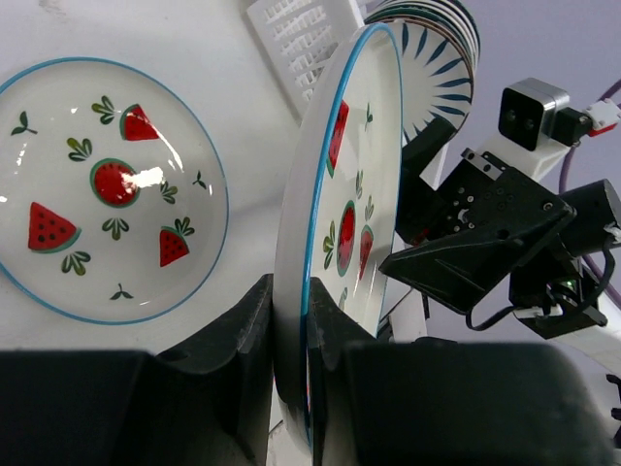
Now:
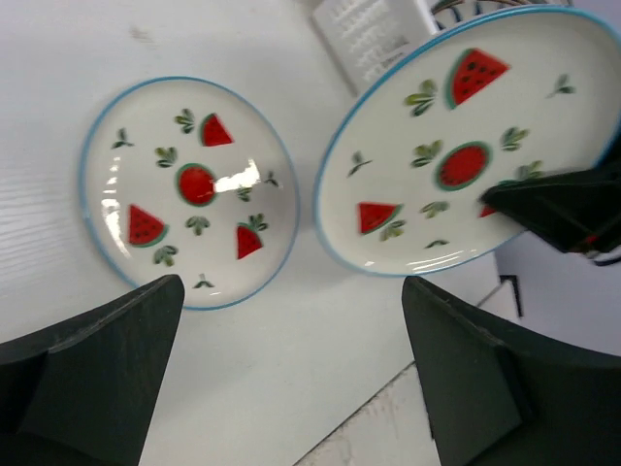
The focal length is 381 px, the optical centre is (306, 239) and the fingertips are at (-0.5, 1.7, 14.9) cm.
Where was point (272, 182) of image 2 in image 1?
[199, 183]
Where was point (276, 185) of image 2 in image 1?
[204, 187]
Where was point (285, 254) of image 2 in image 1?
[213, 261]
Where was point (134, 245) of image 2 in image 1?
[37, 250]
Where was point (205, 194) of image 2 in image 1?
[124, 194]
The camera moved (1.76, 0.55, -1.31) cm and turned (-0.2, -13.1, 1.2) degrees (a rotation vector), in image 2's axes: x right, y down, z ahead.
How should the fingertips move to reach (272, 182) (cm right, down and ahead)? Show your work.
Same point in image 1: (199, 183)
Lens distortion: small
Corrected for the turn = (199, 183) rotated by (0.2, 13.1, -1.2) degrees = (288, 185)
Parallax in x = 288 - 272 = 16 px
Pixels from centre = 288 - 306 = -18 px
Depth = (focal length * move right - pixels from centre * move ahead) / parallax = (381 * 1.76 - (-18) * (-1.31)) / 16 = (670.56 - 23.58) / 16 = 646.98 / 16 = 40.4 cm
Right of the camera = (x - centre x) * depth / focal length = (272 - 306) * 40.4 / 381 = -3.6 cm
Down from the camera = (y - centre y) * depth / focal length = (182 - 239) * 40.4 / 381 = -6.0 cm
Offset = (right, down, depth) - fingertips = (-3.6, -6.0, 40.4) - (-0.5, 1.7, 14.9) = (-3.1, -7.7, 25.5) cm
Would the fingertips close on that exact spot? no
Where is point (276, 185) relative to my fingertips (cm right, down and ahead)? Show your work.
Same point in image 1: (204, 187)
Lens distortion: small, but the parallax is too slight for a reliable depth
Estimated depth: about 40.2 cm
Right of the camera = (x - centre x) * depth / focal length = (276 - 306) * 40.2 / 381 = -3.2 cm
Down from the camera = (y - centre y) * depth / focal length = (185 - 239) * 40.2 / 381 = -5.7 cm
Offset = (right, down, depth) - fingertips = (-3.2, -5.7, 40.2) - (-0.5, 1.7, 14.9) = (-2.7, -7.4, 25.3) cm
Would the fingertips close on that exact spot? no
